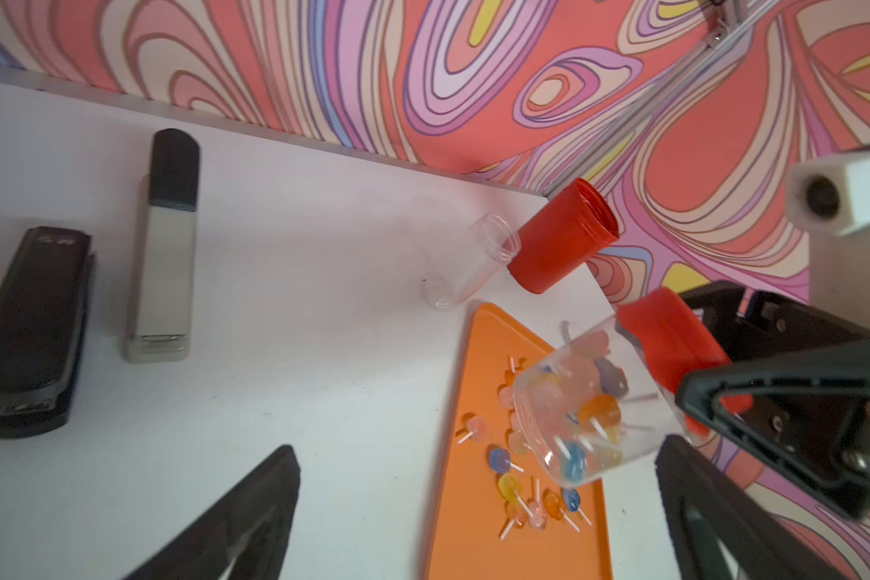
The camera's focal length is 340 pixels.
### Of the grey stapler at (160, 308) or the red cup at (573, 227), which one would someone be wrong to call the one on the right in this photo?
The grey stapler.

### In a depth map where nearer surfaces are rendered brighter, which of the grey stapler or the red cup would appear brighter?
The grey stapler.

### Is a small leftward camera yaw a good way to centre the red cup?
No.

